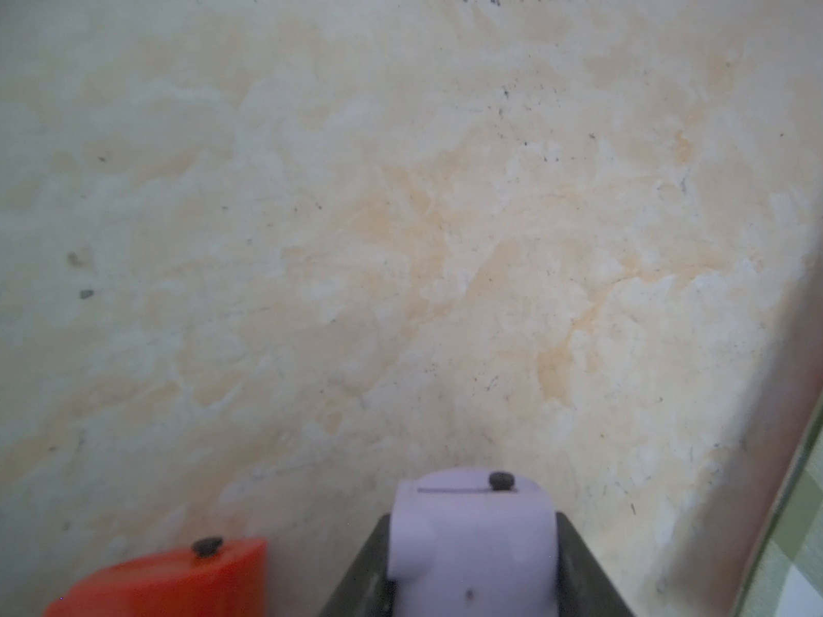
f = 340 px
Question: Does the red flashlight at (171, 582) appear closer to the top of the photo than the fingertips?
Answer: no

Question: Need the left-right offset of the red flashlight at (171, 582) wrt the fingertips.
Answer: left: 6.5 centimetres

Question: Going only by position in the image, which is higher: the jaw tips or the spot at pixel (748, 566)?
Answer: the jaw tips

